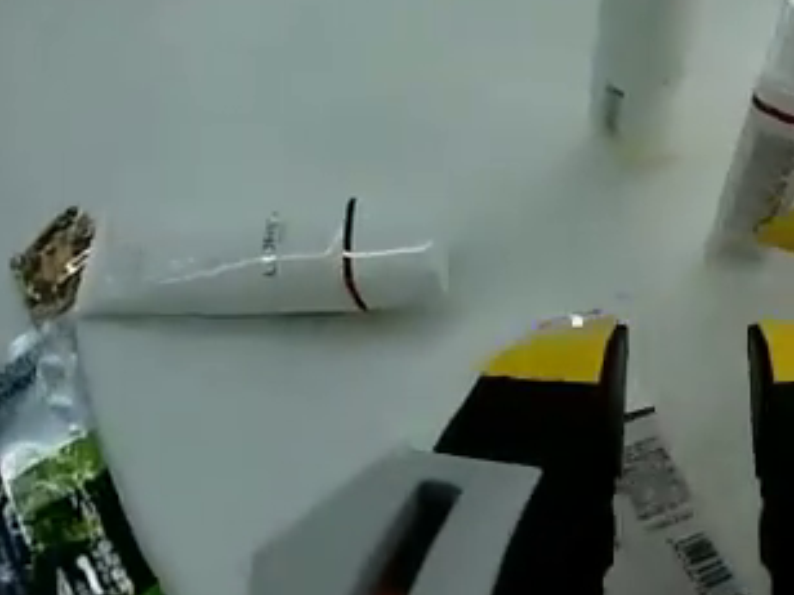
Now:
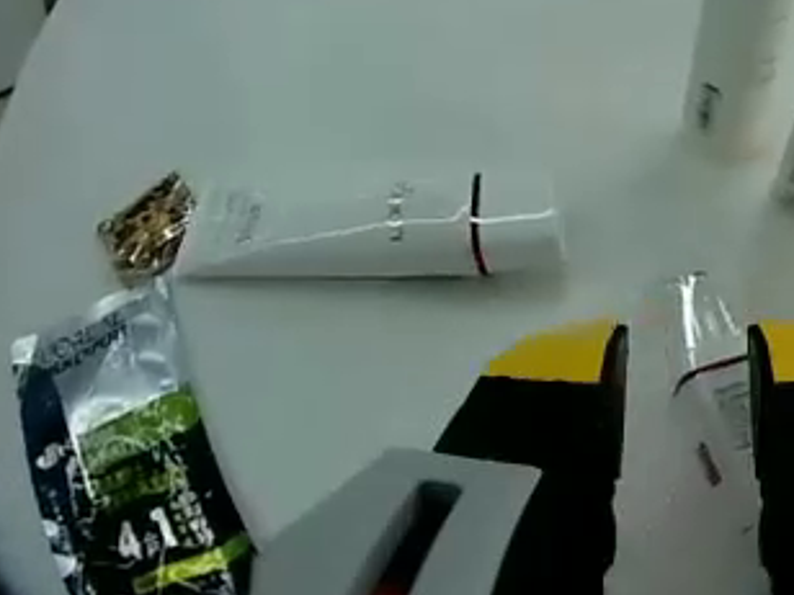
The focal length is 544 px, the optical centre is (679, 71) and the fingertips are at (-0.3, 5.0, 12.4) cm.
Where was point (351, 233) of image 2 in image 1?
[228, 269]
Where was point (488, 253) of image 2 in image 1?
[364, 290]
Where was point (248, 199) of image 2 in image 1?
[133, 235]
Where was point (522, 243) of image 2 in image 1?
[401, 278]
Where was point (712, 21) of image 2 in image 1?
[612, 15]
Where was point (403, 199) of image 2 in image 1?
[277, 232]
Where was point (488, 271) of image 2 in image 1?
[368, 308]
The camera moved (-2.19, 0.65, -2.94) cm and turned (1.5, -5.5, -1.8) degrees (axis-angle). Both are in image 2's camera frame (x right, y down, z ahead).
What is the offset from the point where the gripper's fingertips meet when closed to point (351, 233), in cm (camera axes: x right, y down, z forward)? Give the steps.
Same point in image 1: (228, 269)
Lens distortion: too large to triangulate
Estimated depth ≈ 18.0 cm
Right of the camera ≈ -13.0 cm
Down from the camera ≈ 6.4 cm
From the fingertips = (right, down, depth) - fingertips = (-13.0, 6.4, 18.0) - (-0.3, 5.0, 12.4) = (-12.7, 1.4, 5.6) cm
Between the fingers? no
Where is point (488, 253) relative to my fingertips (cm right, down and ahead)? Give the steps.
Same point in image 1: (364, 290)
Lens distortion: too large to triangulate
Estimated depth ≈ 19.0 cm
Right of the camera ≈ -7.3 cm
Down from the camera ≈ 6.9 cm
From the fingertips = (right, down, depth) - fingertips = (-7.3, 6.9, 19.0) - (-0.3, 5.0, 12.4) = (-7.0, 1.9, 6.6) cm
Between the fingers? no
